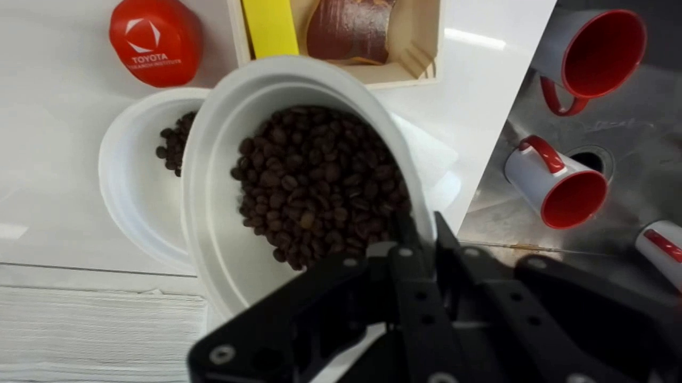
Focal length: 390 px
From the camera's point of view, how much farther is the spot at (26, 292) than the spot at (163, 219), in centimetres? About 4.9 cm
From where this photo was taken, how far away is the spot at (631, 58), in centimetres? About 41.4 cm
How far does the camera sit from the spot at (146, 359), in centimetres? About 33.5 cm
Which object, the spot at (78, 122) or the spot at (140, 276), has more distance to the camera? The spot at (140, 276)
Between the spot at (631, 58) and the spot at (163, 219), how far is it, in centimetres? About 48.9 cm
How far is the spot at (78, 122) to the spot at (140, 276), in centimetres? About 15.9 cm
